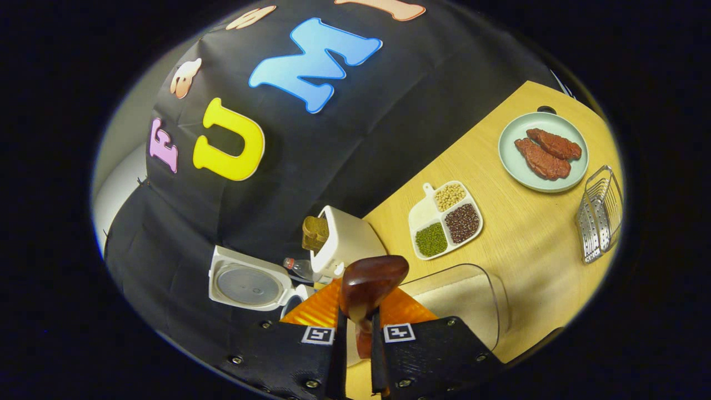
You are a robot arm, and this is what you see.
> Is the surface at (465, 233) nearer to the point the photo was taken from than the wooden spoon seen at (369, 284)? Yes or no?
no
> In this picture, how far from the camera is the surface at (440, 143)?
The surface at (440, 143) sits about 488 mm away.
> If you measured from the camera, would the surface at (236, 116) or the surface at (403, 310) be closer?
The surface at (403, 310) is the nearer one.
